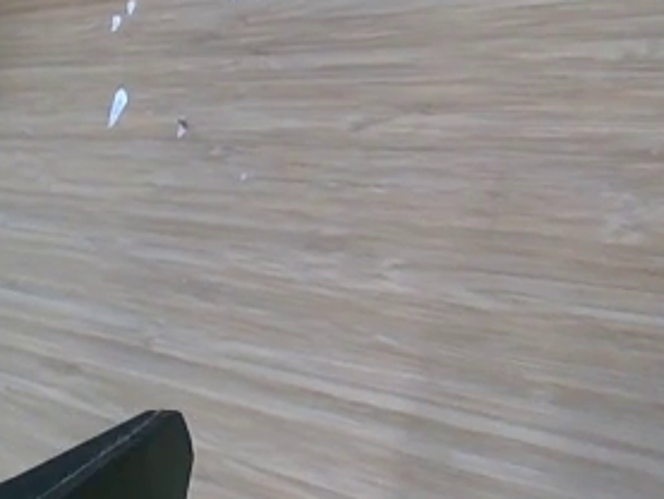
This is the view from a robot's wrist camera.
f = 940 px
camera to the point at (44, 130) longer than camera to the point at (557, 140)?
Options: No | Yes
Yes
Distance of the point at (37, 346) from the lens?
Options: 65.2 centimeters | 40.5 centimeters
40.5 centimeters
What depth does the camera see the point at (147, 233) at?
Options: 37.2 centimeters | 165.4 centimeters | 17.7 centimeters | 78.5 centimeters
37.2 centimeters
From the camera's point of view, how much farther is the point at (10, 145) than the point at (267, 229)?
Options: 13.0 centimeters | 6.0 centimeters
13.0 centimeters
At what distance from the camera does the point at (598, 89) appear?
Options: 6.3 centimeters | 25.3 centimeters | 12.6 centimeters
25.3 centimeters
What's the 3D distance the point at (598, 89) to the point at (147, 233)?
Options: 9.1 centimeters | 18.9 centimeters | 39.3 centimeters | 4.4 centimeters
18.9 centimeters
